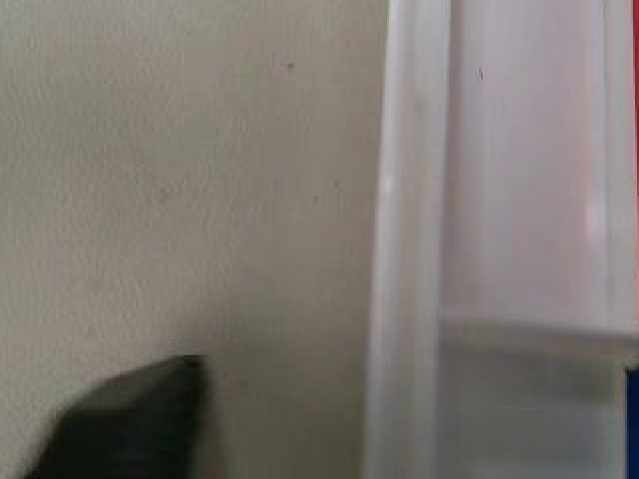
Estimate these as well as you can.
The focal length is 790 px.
| the spot at (346, 462) observed depth | 101 millimeters. |
| the spot at (268, 34) observed depth | 121 millimeters. |
| the spot at (498, 436) observed depth | 104 millimeters. |
